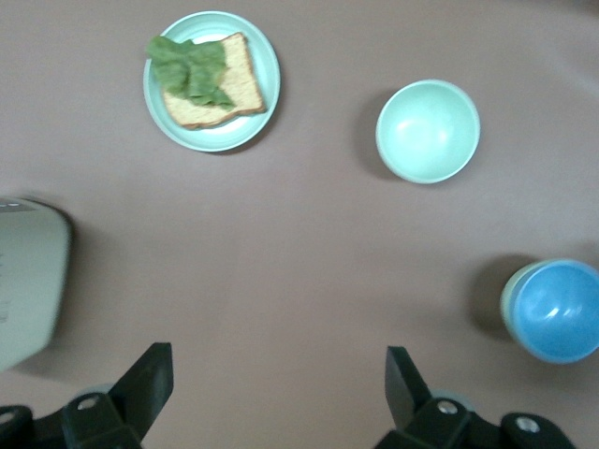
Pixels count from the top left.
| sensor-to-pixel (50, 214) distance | 549 millimetres |
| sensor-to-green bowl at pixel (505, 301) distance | 508 millimetres |
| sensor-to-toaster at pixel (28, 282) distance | 504 millimetres |
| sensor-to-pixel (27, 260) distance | 492 millimetres |
